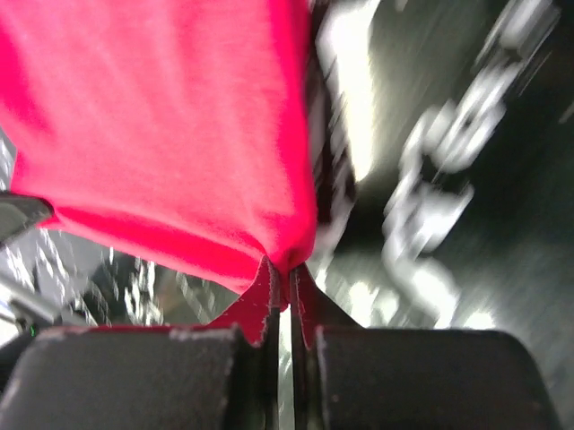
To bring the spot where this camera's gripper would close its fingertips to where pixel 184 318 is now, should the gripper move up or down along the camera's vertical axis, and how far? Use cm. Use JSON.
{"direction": "down", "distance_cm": 5.0}

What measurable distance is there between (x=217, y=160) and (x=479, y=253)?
10.2 cm

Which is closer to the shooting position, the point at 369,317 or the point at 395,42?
the point at 395,42

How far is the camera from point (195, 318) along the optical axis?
23.7 cm

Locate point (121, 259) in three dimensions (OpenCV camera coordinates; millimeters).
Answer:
(-124, 30, 256)

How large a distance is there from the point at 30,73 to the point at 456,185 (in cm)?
21.2

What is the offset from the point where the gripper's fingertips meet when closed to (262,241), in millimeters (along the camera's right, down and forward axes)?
(-10, -10, -8)

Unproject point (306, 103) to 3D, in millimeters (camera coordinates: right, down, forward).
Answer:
(5, -40, 120)

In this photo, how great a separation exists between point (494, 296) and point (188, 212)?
127 millimetres

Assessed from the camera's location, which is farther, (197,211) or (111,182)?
(111,182)

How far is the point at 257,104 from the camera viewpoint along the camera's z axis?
0.124 metres

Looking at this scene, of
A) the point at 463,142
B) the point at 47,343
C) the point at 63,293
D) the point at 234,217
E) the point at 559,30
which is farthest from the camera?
the point at 63,293

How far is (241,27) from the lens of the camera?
0.117 metres

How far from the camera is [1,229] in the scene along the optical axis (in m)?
0.207

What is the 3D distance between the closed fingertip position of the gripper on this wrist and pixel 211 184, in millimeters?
47

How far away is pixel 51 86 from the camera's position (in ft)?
0.587

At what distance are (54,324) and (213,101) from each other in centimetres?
46.6

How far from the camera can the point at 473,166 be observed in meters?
0.101

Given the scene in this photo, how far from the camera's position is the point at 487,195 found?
103mm

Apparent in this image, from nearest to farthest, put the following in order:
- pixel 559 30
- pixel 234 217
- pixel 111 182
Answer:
1. pixel 559 30
2. pixel 234 217
3. pixel 111 182

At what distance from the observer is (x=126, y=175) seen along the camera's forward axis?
17.3 cm

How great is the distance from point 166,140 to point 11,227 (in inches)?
5.25

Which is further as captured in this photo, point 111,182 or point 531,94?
point 111,182

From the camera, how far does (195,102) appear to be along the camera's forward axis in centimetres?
13.8

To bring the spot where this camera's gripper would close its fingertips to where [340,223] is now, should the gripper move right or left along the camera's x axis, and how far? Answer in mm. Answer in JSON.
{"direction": "right", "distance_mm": 21}

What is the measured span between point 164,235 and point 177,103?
0.219ft

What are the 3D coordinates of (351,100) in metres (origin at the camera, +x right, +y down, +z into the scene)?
(0.019, -0.038, 0.112)
